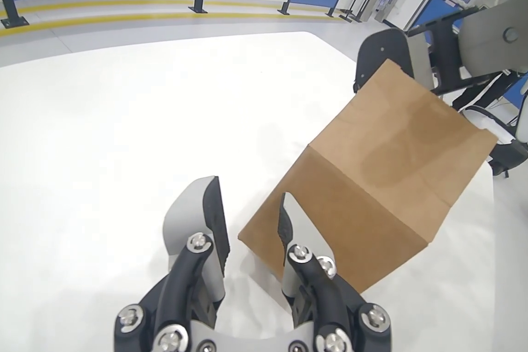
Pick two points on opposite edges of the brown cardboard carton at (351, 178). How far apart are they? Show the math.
Real size ≈ 7.8 cm
Endpoints: (308, 145), (430, 241)
Size in the image = √((430 - 308)² + (241 - 145)²) = 155 px
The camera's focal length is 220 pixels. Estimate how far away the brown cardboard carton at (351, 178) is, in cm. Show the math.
Depth = focal length × real size / size in the image = 220 × 7.8 / 155 = 11.1 cm
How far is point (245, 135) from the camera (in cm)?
27.9
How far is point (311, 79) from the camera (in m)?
0.43
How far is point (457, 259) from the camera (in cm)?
26.5
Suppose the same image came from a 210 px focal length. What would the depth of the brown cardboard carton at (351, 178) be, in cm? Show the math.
Depth = focal length × real size / size in the image = 210 × 7.8 / 155 = 10.6 cm
